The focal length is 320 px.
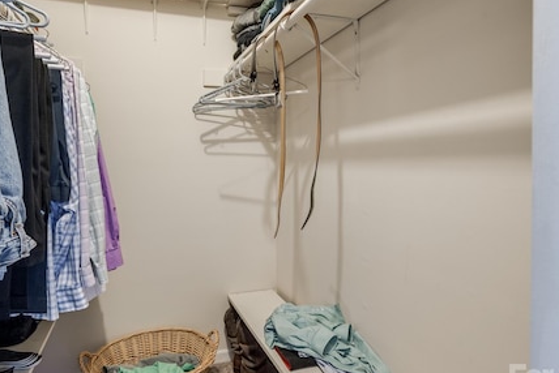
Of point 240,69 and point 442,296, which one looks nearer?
point 442,296

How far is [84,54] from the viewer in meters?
1.48

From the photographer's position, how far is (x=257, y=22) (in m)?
1.54

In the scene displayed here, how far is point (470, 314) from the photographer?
3.10 feet

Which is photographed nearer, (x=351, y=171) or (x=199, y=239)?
(x=351, y=171)

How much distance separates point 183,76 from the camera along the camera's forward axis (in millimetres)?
1713

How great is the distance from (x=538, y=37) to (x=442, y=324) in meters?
0.81

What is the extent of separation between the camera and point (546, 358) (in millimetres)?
487

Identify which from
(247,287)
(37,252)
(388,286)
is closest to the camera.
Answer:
(37,252)

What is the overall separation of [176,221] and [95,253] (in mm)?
717

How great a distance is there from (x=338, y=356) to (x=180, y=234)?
99 centimetres

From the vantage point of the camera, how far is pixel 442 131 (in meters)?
0.98

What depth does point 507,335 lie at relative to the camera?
87 cm

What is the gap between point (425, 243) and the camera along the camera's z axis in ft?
3.47

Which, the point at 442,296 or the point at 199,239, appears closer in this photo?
the point at 442,296

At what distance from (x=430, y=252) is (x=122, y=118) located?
150 cm

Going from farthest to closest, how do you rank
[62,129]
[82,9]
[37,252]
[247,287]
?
1. [247,287]
2. [82,9]
3. [62,129]
4. [37,252]

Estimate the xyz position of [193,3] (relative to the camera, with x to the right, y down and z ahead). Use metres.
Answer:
(-0.50, -1.06, 1.71)

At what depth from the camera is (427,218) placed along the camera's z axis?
1042mm

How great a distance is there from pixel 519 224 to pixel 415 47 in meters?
0.56

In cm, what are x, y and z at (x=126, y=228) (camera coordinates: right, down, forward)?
(-85, 23, 165)

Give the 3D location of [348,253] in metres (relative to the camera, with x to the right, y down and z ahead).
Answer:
(0.26, 0.27, 1.40)

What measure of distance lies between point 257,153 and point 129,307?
44.3 inches
